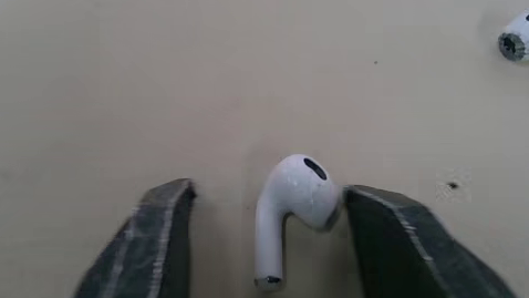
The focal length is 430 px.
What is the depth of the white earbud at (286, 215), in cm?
9.5
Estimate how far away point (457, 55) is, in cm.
13.1
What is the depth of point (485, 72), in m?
0.129
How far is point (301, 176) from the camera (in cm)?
9.1
